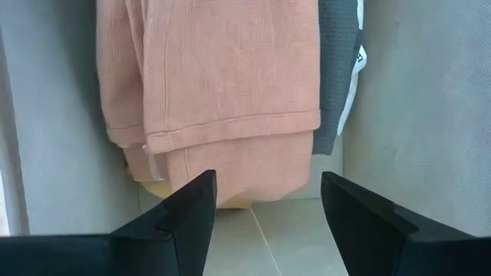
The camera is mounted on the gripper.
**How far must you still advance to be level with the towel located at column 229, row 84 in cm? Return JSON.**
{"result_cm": 9.6}

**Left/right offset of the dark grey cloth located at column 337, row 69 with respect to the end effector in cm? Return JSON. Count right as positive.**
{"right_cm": 7.1}

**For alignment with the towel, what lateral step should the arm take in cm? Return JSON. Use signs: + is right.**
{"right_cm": -2.3}

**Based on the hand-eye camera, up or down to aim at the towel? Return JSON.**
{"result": "up"}

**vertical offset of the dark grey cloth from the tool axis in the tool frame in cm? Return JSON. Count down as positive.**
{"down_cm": -3.7}

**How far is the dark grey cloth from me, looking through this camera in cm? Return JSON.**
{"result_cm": 22.2}

